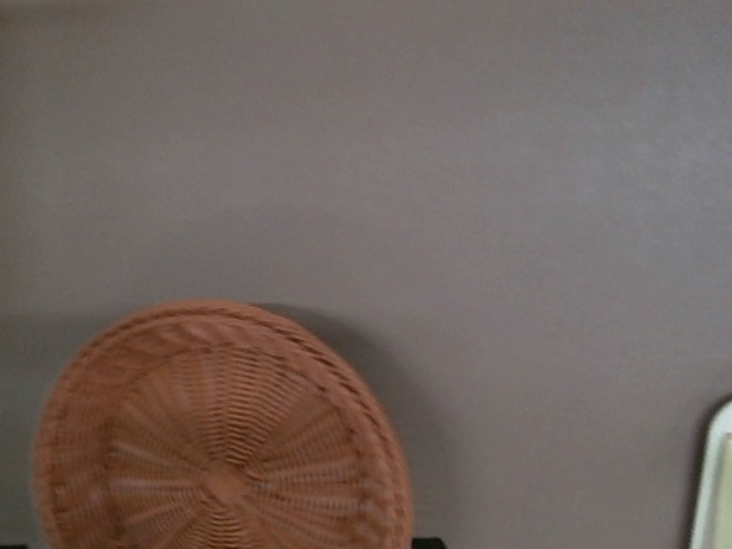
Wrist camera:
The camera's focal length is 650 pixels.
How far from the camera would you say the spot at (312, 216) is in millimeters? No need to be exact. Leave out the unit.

491

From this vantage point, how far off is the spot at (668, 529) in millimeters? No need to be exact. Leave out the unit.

470

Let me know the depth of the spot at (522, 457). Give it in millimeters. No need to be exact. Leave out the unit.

481

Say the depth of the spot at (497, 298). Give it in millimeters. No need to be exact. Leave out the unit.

477

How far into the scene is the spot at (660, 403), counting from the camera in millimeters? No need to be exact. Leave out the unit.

466

